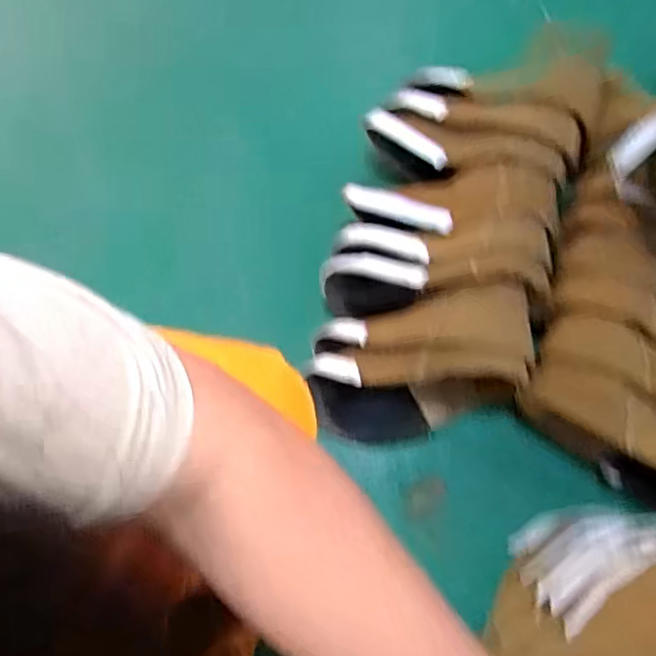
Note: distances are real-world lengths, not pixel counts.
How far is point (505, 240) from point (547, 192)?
2.98 inches

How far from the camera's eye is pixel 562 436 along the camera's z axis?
0.67 meters

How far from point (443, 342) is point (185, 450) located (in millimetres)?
424

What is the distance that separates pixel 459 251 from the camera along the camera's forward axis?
63.8cm

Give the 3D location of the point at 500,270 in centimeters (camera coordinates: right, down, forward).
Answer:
(18.5, -6.1, 64.1)

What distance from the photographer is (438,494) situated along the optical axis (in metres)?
0.68

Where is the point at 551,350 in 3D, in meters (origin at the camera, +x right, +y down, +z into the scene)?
(0.239, 0.023, 0.639)

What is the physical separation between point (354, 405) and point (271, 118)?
2.698 ft

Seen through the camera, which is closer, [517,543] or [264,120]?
[517,543]

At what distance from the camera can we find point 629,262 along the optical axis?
62.6 centimetres

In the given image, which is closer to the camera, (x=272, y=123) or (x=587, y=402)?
(x=587, y=402)

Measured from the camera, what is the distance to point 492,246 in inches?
25.20

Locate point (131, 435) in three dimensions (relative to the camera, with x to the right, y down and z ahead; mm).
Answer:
(-69, 38, 211)

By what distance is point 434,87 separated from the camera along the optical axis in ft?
2.48

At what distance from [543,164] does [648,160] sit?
0.13 metres

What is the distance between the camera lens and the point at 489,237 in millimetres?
639

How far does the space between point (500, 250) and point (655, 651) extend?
384 mm

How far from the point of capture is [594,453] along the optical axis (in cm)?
65.3

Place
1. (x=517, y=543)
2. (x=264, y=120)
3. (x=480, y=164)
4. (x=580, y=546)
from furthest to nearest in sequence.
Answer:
(x=264, y=120), (x=480, y=164), (x=517, y=543), (x=580, y=546)

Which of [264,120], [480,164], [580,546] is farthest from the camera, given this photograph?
[264,120]

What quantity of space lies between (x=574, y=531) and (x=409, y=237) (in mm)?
349

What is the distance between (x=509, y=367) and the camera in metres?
0.60

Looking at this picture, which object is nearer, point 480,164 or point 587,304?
point 587,304
